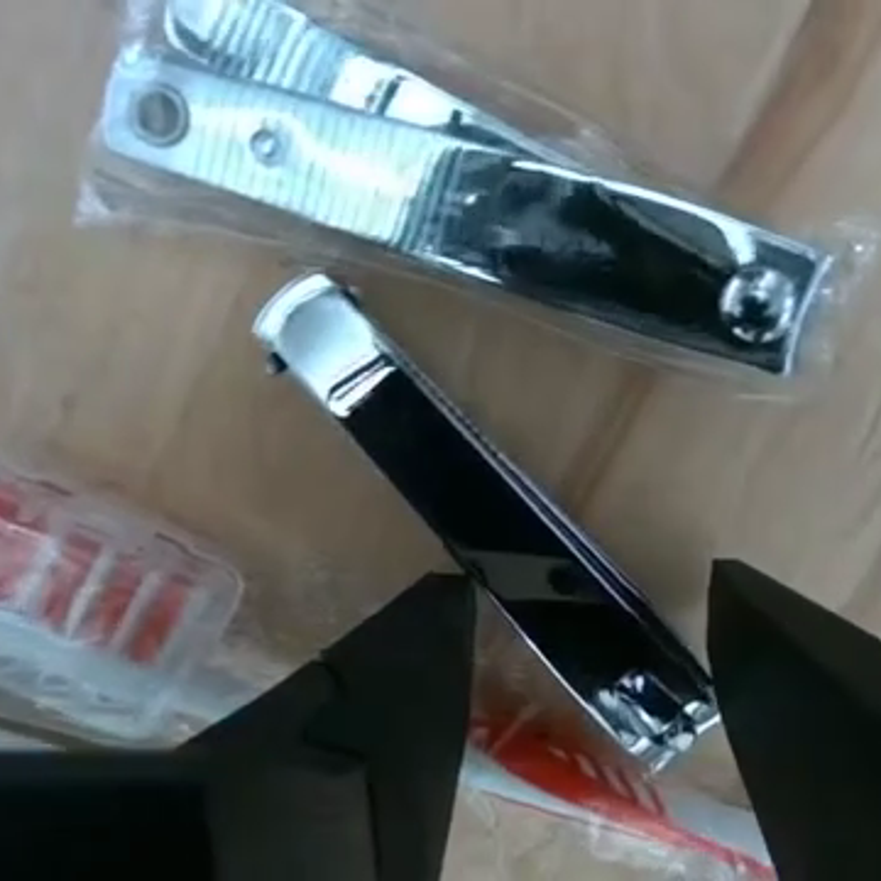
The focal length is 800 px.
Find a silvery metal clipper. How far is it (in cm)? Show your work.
Location: (260, 111)
Endpoints: (137, 56), (812, 302)
Apparent size = √((812 − 137)² + (302 − 56)²) = 718 px
Real size ≈ 7.5 cm
Depth = focal length × real size ÷ apparent size = 800 × 7.5 ÷ 718 = 8.4 cm
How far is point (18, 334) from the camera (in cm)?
8.6
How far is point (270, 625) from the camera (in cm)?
9.8
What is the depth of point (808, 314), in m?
0.09
